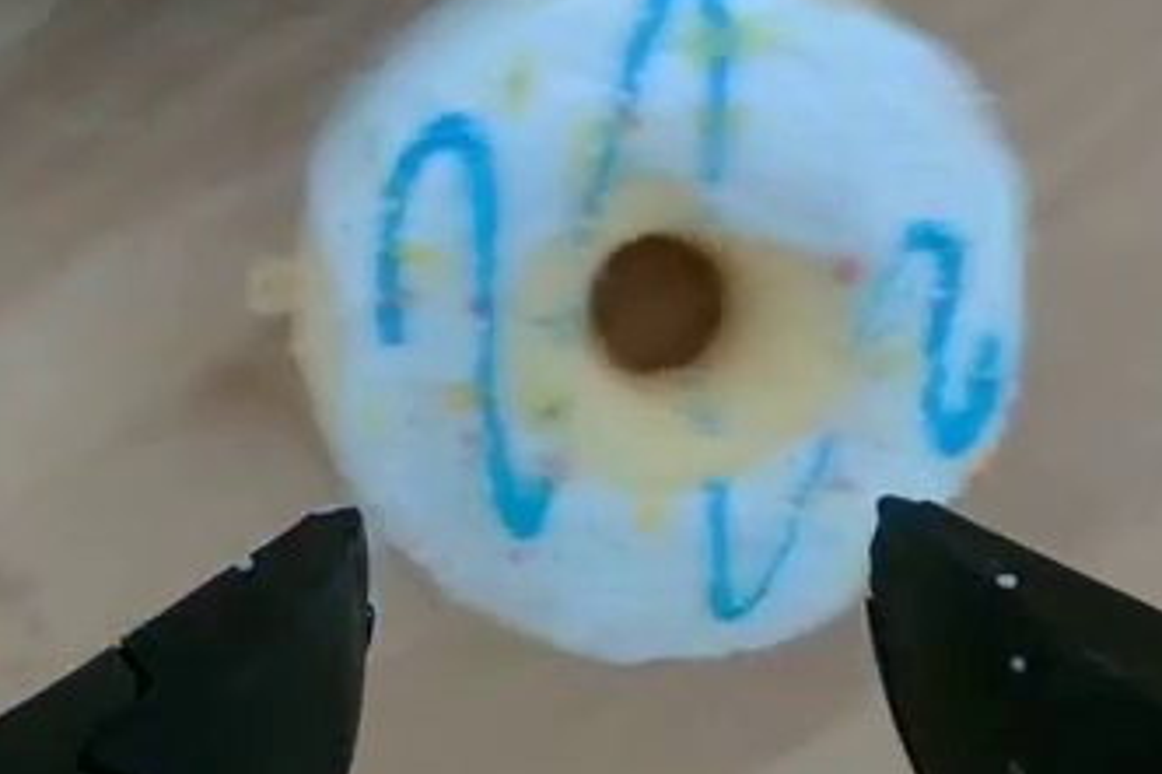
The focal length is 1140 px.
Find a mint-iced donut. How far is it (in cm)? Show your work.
Pixel: (663, 264)
Opposite edges: (299, 290), (1020, 314)
Apparent size = √((1020 - 299)² + (314 - 290)²) = 721 px
Actual size ≈ 8.1 cm
Depth = focal length × actual size / apparent size = 1140 × 8.1 / 721 = 12.8 cm
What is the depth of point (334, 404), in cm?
12.5
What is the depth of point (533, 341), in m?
0.122
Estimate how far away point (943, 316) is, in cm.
12.4
